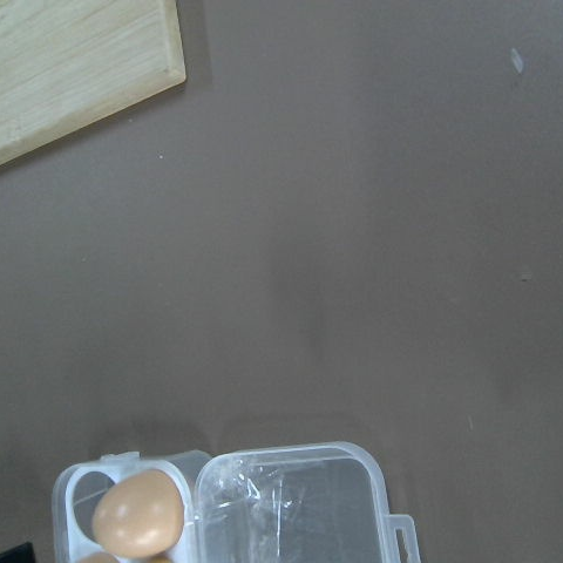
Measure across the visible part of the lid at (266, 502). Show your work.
True span ≈ 10.2 cm
Opposite edges: (197, 502), (387, 502)
Span in the image = 387 − 197 = 190 px
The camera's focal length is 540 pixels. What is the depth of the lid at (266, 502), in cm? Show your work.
Distance from the camera = focal length × true span ÷ span in the image = 540 × 10.2 ÷ 190 = 29.0 cm
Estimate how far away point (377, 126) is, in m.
0.294
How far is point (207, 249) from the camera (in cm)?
33.6
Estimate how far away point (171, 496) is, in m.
0.286
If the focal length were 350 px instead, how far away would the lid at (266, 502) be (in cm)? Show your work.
Distance from the camera = focal length × true span ÷ span in the image = 350 × 10.2 ÷ 190 = 18.8 cm
